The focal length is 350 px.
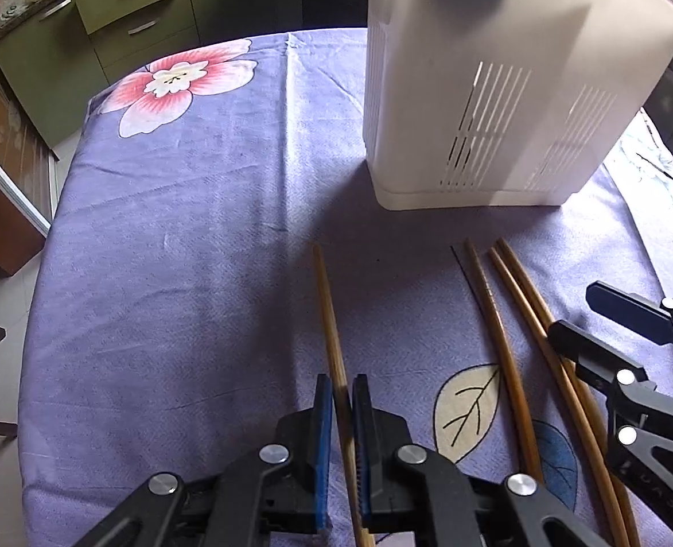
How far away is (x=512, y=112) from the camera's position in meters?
0.128

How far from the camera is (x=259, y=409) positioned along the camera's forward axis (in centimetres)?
14.3

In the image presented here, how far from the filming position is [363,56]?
28.1cm

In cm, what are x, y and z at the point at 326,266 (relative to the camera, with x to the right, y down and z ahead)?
(-0.5, -0.3, 17.6)

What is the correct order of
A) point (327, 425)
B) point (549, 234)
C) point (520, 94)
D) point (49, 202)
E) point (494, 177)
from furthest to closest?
1. point (49, 202)
2. point (549, 234)
3. point (494, 177)
4. point (520, 94)
5. point (327, 425)

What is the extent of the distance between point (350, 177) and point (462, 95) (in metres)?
0.094

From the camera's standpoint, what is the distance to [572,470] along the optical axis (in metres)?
0.125

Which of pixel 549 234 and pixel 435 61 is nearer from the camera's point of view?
pixel 435 61

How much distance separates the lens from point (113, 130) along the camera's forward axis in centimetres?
24.1

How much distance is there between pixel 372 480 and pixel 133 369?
135mm

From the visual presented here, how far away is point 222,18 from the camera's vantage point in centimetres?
131.1

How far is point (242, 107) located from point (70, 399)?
0.748 feet

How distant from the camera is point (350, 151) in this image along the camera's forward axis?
0.706 ft

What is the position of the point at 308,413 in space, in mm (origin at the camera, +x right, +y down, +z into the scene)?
(-8, 41, 97)

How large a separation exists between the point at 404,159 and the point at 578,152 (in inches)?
3.93

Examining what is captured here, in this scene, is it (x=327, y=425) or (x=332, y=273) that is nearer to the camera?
(x=327, y=425)

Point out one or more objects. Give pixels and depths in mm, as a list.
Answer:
- chopstick (329, 314): 161 mm
- holder (486, 96): 121 mm

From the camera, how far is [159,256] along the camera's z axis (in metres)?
0.179
